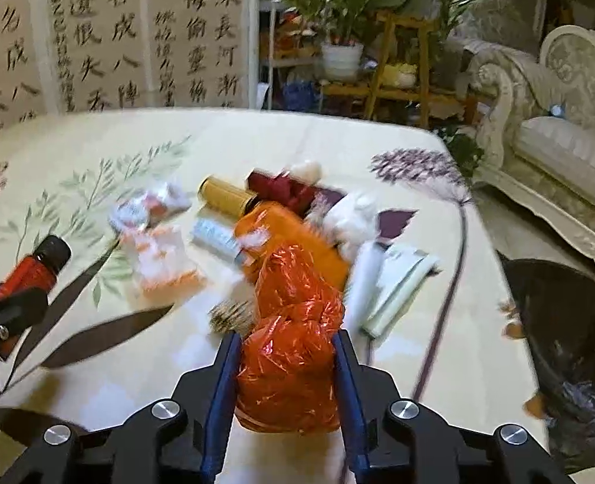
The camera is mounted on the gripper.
Operator: From the camera's viewpoint, is the wooden stand located at [398, 66] closer in than the crumpled red plastic bag located at [292, 342]? Return a boolean.
Robot: false
Operator: Point [528, 287] or point [357, 216], which one's closer?
Robot: point [357, 216]
Operator: What depth would a depth sensor at the camera report for point [459, 283] in meters? Roughly is fine.
Robot: ~0.24 m
Operator: how far away is point [459, 283] from the wooden stand located at [398, 66]
Answer in meters. Roughly is fine.
Robot: ~1.15 m
Operator: distance camera point [154, 15]
Answer in meters. Roughly is fine.
Robot: ~0.81 m
